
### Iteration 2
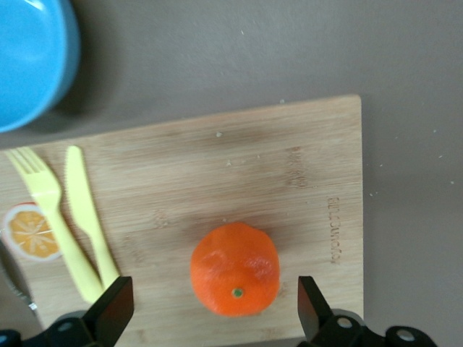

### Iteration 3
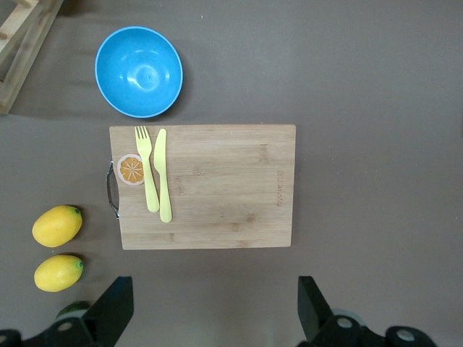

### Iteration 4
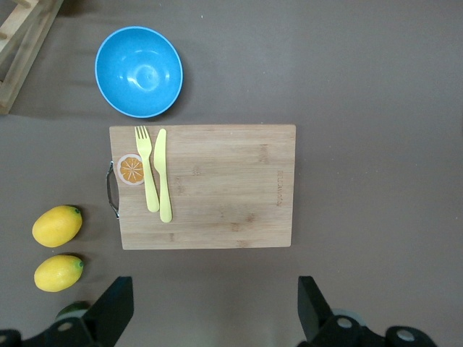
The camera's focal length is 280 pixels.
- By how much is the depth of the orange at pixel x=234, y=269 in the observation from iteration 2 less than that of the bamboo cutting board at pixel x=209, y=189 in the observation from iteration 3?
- 0.316 m.
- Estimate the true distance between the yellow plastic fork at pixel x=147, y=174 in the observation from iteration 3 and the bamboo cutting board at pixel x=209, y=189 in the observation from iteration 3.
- 0.113 m.
